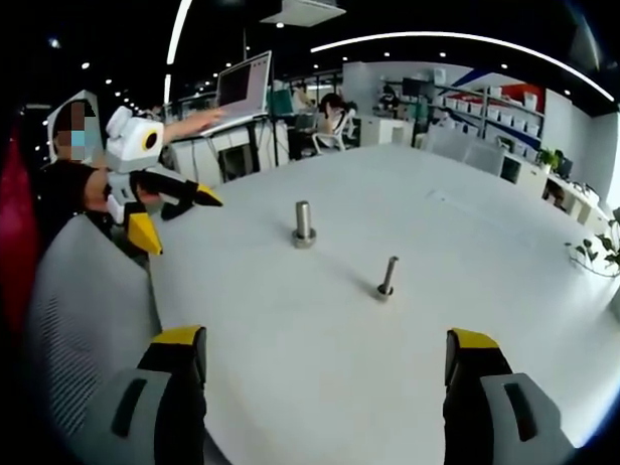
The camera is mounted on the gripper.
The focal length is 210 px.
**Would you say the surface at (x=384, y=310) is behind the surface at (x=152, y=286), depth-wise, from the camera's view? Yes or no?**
no

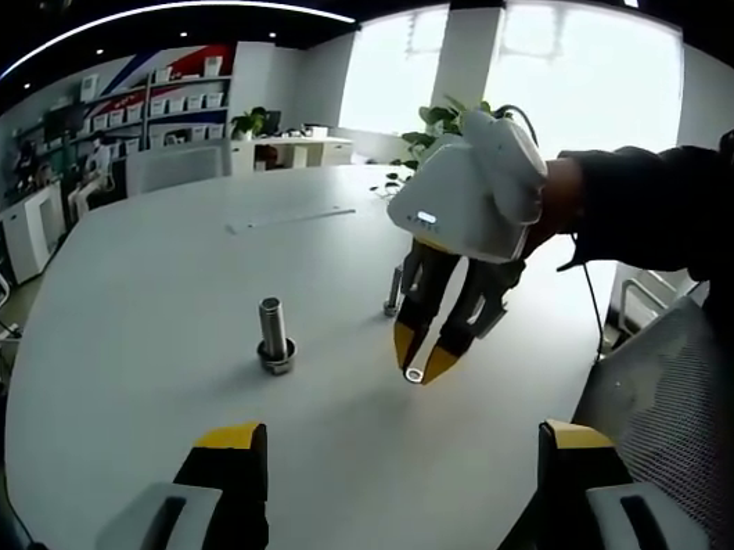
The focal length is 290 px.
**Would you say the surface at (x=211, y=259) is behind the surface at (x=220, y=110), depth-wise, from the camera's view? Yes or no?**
no

